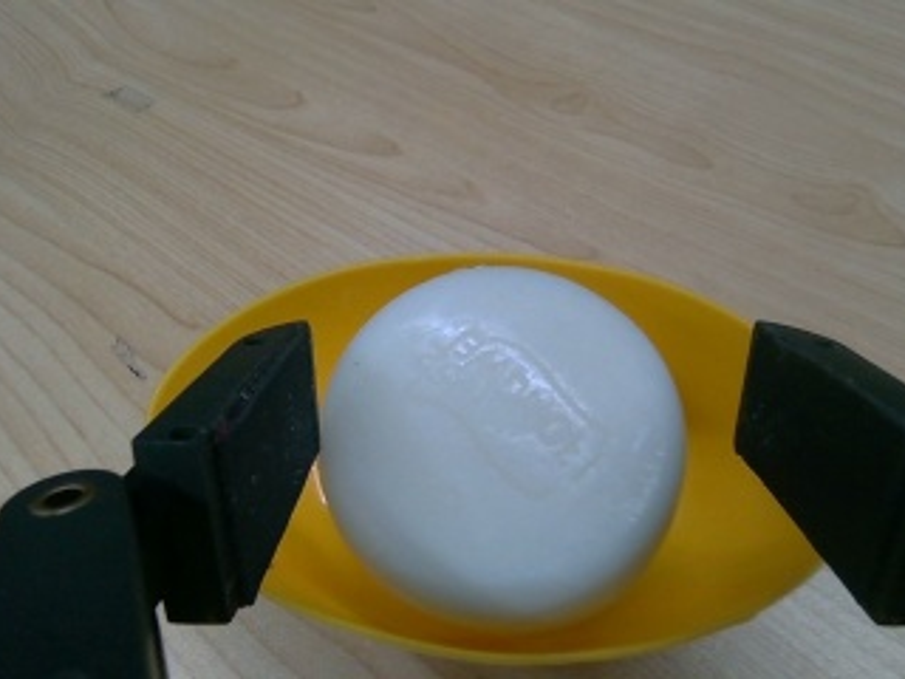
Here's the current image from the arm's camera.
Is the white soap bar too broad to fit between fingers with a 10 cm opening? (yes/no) no
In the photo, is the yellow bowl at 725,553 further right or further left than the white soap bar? right
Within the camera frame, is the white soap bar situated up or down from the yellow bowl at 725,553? up
